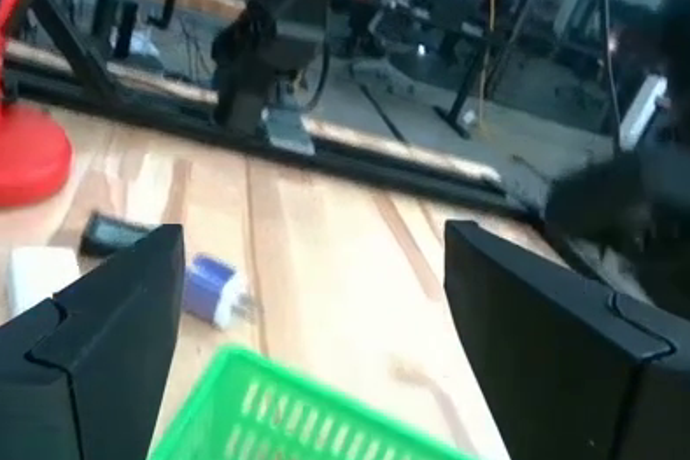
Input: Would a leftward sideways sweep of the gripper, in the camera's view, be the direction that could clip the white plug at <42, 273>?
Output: yes
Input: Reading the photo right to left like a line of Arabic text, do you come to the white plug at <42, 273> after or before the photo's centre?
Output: after
